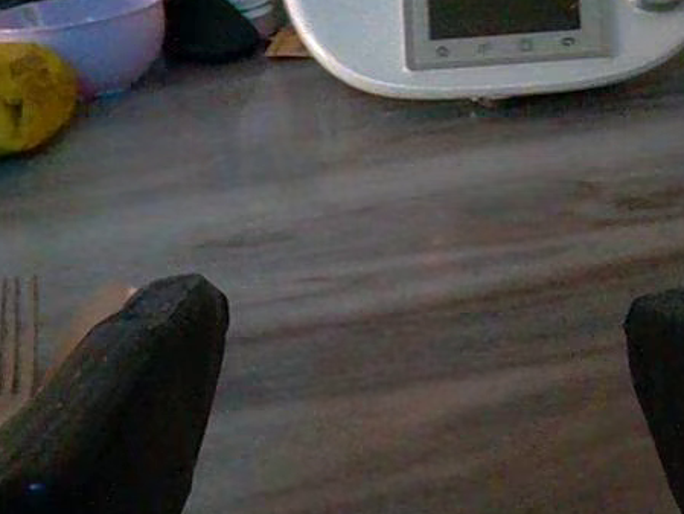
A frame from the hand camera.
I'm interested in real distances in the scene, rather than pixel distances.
measured distance pixel [668, 244] to pixel [156, 145]: 274 millimeters
pixel [299, 106] observed depth: 388 millimeters
which nearer pixel [668, 244] vs pixel [156, 145]: Pixel [668, 244]
